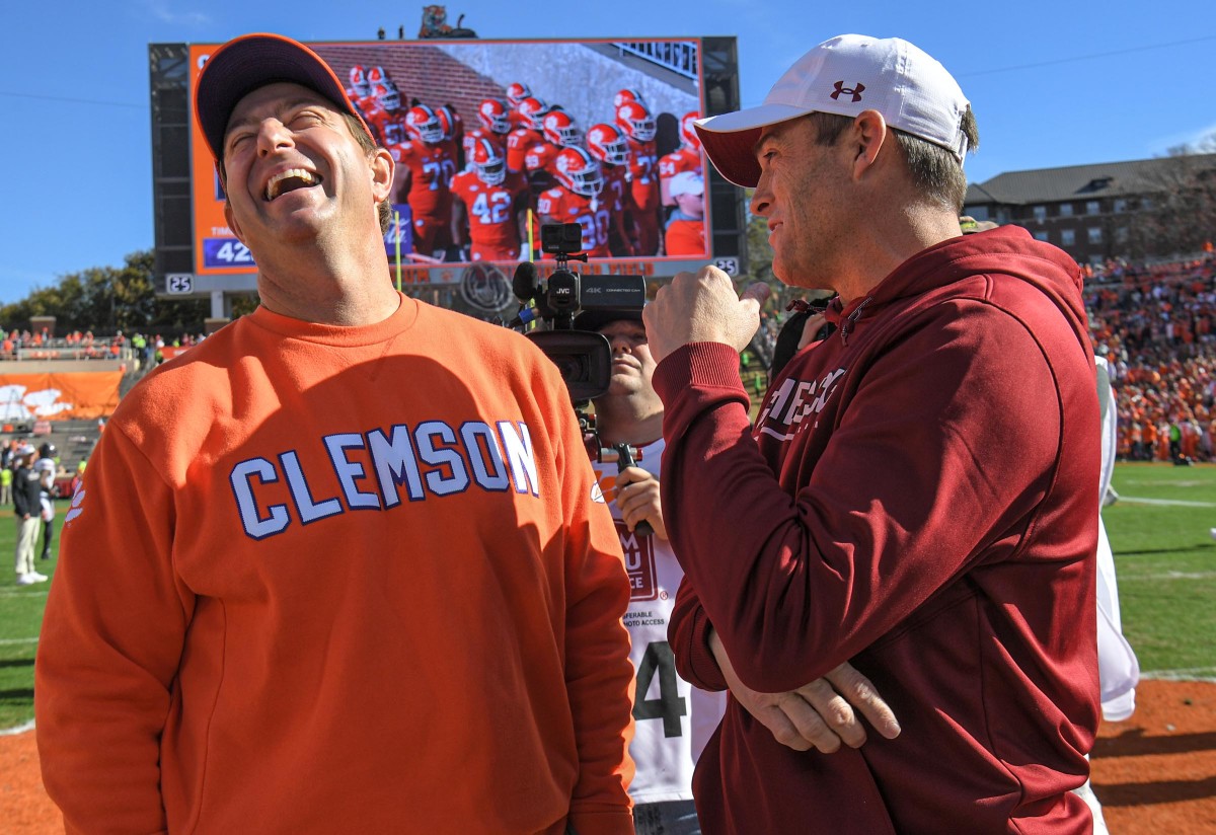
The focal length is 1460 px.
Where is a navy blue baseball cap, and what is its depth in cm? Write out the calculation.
Pixel: (256, 73)
Edges: (195, 92), (332, 69)
Apparent size = sqrt((332 - 195)**2 + (92 - 69)**2) = 139 px
Actual size ~ 15.3 cm
Distance = focal length * actual size / apparent size = 1460 * 15.3 / 139 = 160.7 cm
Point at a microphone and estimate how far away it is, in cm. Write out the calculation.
Pixel: (621, 465)
Edges: (620, 444), (646, 535)
Apparent size = sqrt((646 - 620)**2 + (535 - 444)**2) = 95 px
Actual size ~ 13.3 cm
Distance = focal length * actual size / apparent size = 1460 * 13.3 / 95 = 204.4 cm
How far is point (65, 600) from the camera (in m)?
1.410
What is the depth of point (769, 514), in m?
1.272
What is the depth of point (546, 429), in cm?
161.9
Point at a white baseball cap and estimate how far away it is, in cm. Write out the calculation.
Pixel: (844, 93)
Edges: (698, 130), (954, 79)
Apparent size = sqrt((954 - 698)**2 + (130 - 79)**2) = 261 px
Actual size ~ 25.7 cm
Distance = focal length * actual size / apparent size = 1460 * 25.7 / 261 = 143.8 cm
